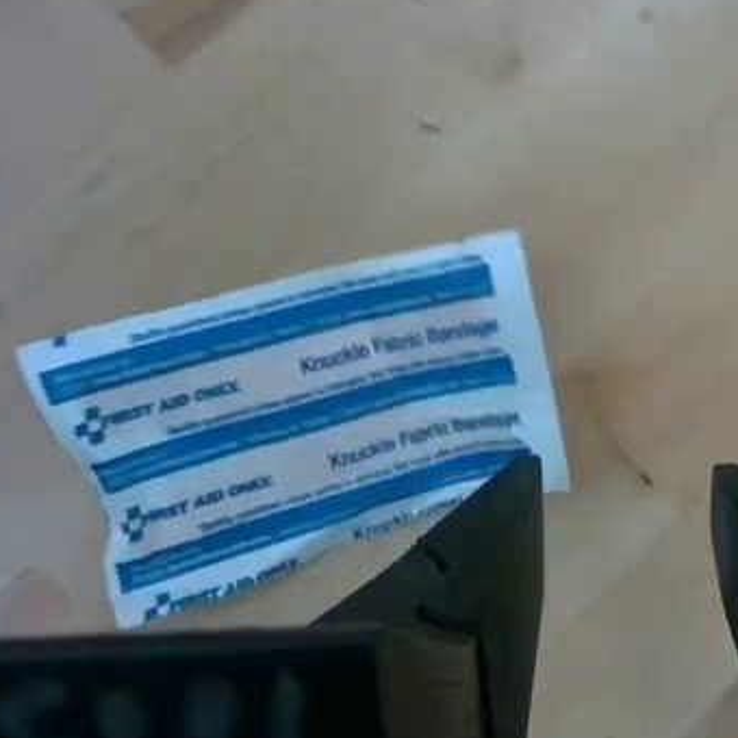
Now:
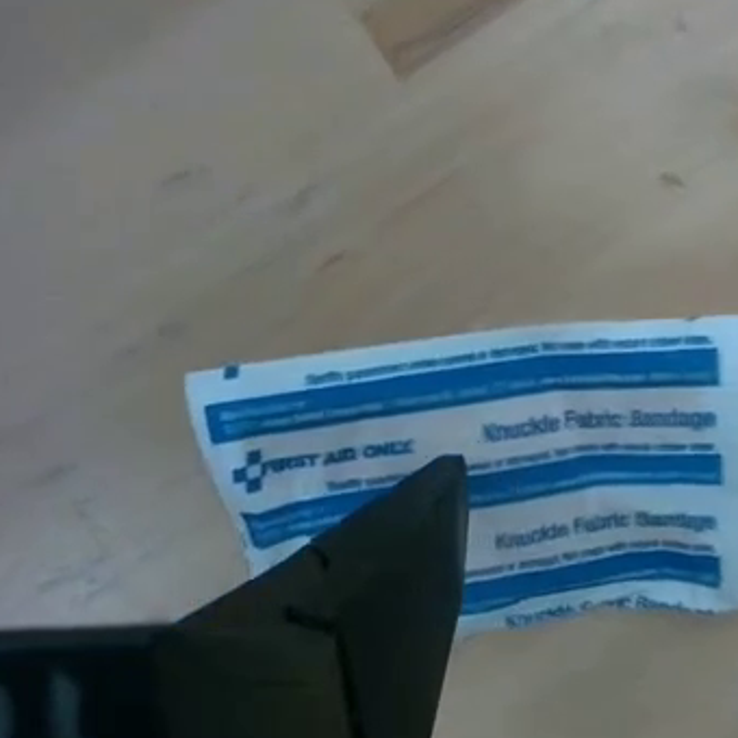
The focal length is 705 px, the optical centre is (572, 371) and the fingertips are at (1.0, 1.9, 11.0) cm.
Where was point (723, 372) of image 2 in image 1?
[496, 283]
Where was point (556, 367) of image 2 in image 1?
[357, 301]
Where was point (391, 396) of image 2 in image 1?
[211, 343]
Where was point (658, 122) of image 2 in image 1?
[409, 79]
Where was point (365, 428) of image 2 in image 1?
[192, 375]
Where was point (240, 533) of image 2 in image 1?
[91, 484]
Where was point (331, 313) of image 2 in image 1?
[144, 276]
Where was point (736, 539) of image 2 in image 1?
[538, 429]
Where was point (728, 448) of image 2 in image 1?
[513, 349]
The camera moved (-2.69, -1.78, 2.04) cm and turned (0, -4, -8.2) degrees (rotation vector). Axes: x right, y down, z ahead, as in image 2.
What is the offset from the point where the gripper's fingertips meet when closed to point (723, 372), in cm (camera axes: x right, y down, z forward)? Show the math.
Match in image 1: (496, 283)
Lens distortion: small
Corrected for the turn = (496, 283) rotated by (0, 4, 8.2) degrees = (559, 277)
Disparity in x = 559 - 723 = -164 px
Pixels from centre = 559 - 572 = -13 px
Depth = (focal length * move right - pixels from centre * move ahead) / disparity = (705 * (-2.69) - (-13) * 2.04) / (-164) = (-1896.45 - (-26.52)) / (-164) = -1869.93 / (-164) = 11.4 cm
Right of the camera = (x - centre x) * depth / focal length = (723 - 572) * 11.4 / 705 = 2.4 cm
Down from the camera = (y - centre y) * depth / focal length = (372 - 371) * 11.4 / 705 = 0.0 cm
Offset = (right, down, depth) - fingertips = (2.4, 0.0, 11.4) - (1.0, 1.9, 11.0) = (1.4, -1.9, 0.4) cm
Between the fingers? maybe
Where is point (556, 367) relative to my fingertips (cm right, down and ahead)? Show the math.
Match in image 1: (357, 301)
Lens distortion: small
Corrected for the turn = (357, 301) rotated by (0, 4, 8.2) degrees = (421, 276)
Disparity in x = 421 - 556 = -135 px
Pixels from centre = 421 - 572 = -151 px
Depth = (focal length * move right - pixels from centre * move ahead) / disparity = (705 * (-2.69) - (-151) * 2.04) / (-135) = (-1896.45 - (-308.04)) / (-135) = -1588.41 / (-135) = 11.8 cm
Right of the camera = (x - centre x) * depth / focal length = (556 - 572) * 11.8 / 705 = -0.3 cm
Down from the camera = (y - centre y) * depth / focal length = (367 - 371) * 11.8 / 705 = -0.1 cm
Offset = (right, down, depth) - fingertips = (-0.3, -0.1, 11.8) - (1.0, 1.9, 11.0) = (-1.3, -2.0, 0.8) cm
Between the fingers? maybe
